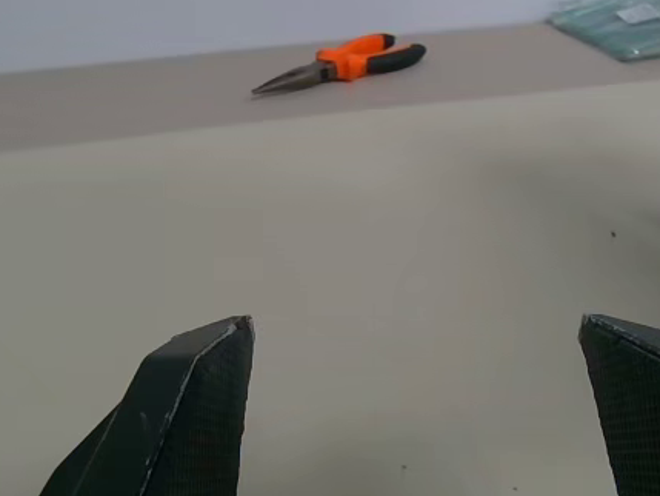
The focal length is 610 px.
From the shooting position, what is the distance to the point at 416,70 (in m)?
0.488

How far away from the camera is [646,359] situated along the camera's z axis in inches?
3.03

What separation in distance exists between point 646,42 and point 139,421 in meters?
0.530

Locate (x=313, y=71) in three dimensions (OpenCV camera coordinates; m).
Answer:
(-0.012, -0.131, 0.462)

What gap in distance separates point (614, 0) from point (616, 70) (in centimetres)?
14.4

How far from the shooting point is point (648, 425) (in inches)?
2.98

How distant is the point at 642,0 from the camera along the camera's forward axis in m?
0.545

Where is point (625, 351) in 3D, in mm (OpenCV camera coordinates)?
(42, 15, 84)

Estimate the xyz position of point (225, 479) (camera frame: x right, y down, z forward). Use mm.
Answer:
(-14, 31, 81)

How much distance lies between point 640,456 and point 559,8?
23.58 inches

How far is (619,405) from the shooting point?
85 mm

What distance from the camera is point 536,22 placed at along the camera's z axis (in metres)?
0.595

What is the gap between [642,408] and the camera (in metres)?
0.077

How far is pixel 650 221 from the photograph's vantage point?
263mm

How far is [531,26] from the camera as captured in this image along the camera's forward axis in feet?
1.914
